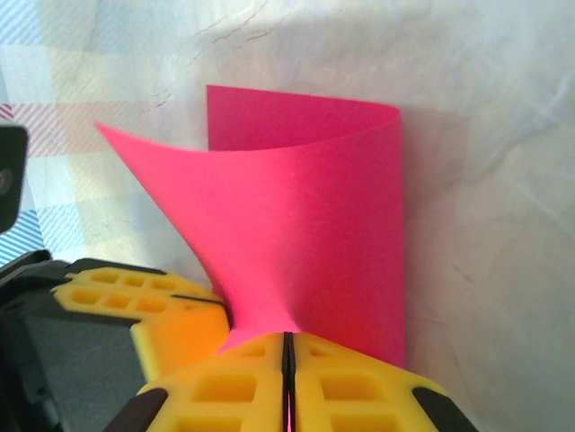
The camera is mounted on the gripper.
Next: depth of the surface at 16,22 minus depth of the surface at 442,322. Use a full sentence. Measured from the camera, the surface at 16,22 sits behind the surface at 442,322 by 269 mm.
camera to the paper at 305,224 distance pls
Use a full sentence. The paper at 305,224 lies at roughly 84 mm from the camera.
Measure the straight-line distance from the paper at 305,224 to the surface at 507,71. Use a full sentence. The distance of the paper at 305,224 from the surface at 507,71 is about 49 mm.
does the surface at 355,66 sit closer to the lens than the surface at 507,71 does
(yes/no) No
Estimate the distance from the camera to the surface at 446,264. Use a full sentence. Looking through the camera, the surface at 446,264 is about 73 mm away.
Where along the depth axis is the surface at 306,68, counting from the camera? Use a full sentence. The depth of the surface at 306,68 is 89 mm.
